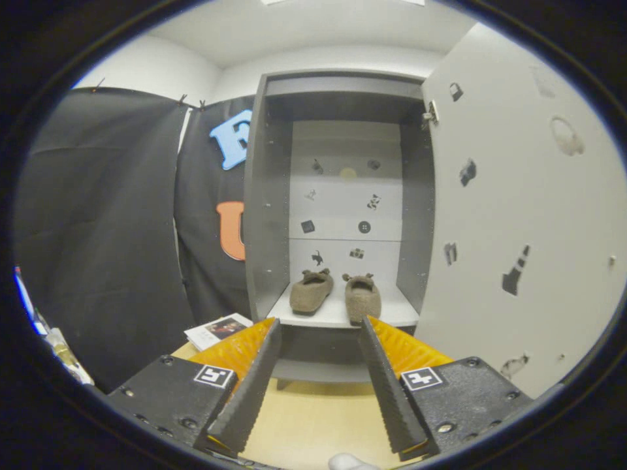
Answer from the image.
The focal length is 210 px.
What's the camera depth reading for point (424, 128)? Estimated at 38 centimeters.
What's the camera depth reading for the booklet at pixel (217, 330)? Estimated at 65 centimeters.
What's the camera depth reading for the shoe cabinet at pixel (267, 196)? Estimated at 47 centimeters.
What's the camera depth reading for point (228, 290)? Estimated at 100 centimeters.
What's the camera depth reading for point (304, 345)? Estimated at 58 centimeters.
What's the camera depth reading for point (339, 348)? Estimated at 57 centimeters.
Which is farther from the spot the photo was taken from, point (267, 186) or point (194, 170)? Point (194, 170) lies farther out.
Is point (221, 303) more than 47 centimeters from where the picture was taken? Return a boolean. True
